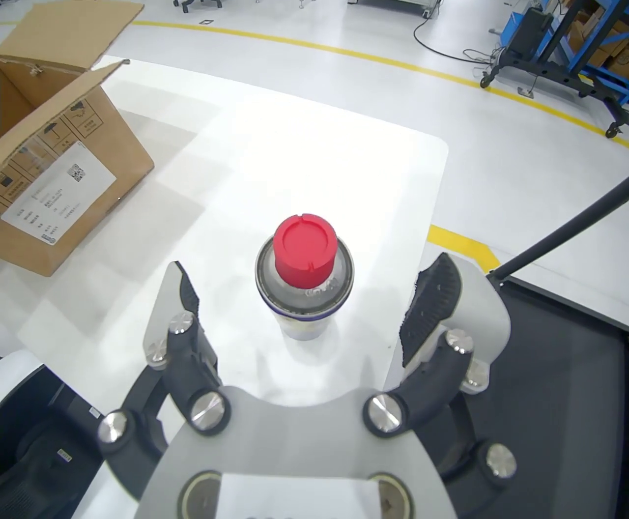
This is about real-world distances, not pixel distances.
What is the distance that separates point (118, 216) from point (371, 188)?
1.309 feet

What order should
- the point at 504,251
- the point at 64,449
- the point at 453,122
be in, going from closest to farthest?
the point at 64,449 < the point at 504,251 < the point at 453,122

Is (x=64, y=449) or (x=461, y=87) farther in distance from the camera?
(x=461, y=87)

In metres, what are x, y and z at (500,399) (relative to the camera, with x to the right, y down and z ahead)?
(0.378, 0.273, 0.413)

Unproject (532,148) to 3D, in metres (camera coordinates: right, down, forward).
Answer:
(1.437, -0.662, 1.319)

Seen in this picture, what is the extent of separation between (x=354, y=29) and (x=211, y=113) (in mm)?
2528

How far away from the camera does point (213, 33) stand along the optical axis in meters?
2.051

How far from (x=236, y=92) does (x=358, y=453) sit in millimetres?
603

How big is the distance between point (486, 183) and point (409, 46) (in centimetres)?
159.2

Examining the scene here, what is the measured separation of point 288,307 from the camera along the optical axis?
0.133 m

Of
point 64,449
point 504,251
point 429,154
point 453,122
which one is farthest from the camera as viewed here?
point 453,122

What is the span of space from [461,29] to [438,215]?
2494 millimetres

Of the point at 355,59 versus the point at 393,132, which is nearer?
the point at 393,132

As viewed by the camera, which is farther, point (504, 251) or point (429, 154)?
point (504, 251)

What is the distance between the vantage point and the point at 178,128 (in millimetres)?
443

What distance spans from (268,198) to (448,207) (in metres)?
1.112

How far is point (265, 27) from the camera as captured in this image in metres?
2.085

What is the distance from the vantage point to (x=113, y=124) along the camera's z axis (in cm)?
31.1

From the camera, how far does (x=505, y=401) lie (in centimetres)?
41.2

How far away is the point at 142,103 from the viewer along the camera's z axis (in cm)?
48.4

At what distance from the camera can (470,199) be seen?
1.158 m

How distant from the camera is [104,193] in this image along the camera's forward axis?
1.128 feet

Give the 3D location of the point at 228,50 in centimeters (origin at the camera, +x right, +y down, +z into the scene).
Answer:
(-60.5, -171.1, 188.5)
